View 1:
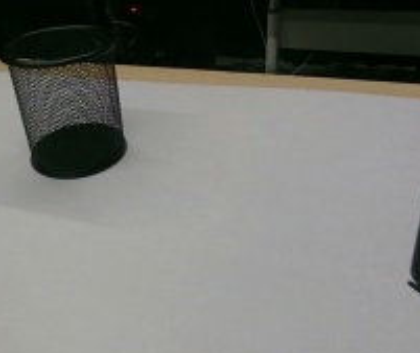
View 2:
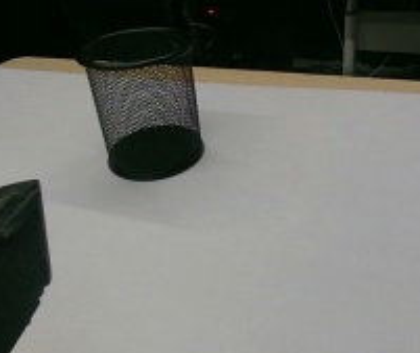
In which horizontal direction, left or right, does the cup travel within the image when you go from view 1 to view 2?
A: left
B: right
B
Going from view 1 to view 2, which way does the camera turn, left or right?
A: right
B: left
B
